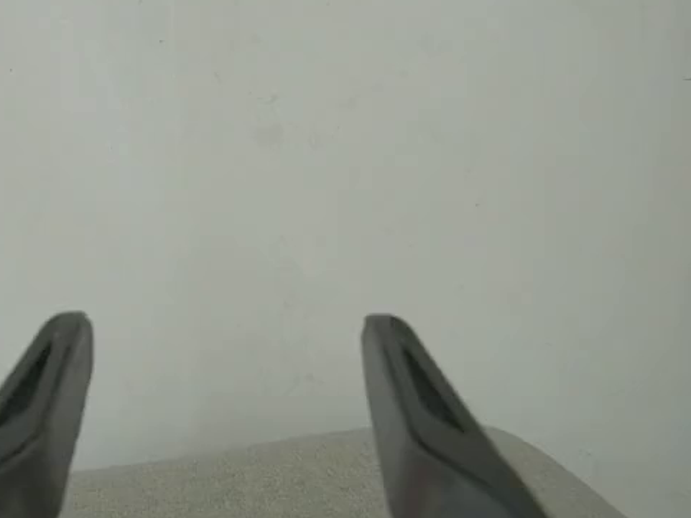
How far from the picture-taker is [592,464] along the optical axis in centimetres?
70.9

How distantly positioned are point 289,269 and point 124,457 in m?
0.211

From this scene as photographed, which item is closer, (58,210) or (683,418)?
(58,210)

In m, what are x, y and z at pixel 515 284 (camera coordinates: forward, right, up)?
(0.619, 0.138, -0.022)

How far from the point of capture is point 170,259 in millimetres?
525

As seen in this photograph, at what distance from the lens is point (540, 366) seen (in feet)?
2.148

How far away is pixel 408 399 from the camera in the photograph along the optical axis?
0.090m

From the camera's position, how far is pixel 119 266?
516 mm

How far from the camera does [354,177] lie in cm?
54.6

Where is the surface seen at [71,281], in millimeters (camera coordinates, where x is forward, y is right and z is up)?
(509, -205, -18)

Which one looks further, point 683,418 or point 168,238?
point 683,418

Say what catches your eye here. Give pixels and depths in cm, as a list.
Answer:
- wall (177, 19): 47.0 cm

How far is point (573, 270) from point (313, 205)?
9.24 inches

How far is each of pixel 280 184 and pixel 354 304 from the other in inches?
4.70

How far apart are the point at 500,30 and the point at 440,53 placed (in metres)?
0.049

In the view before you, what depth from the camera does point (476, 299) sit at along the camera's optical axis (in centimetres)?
61.3

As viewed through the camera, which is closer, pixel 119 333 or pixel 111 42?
pixel 111 42

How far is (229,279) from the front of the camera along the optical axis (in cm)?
54.5
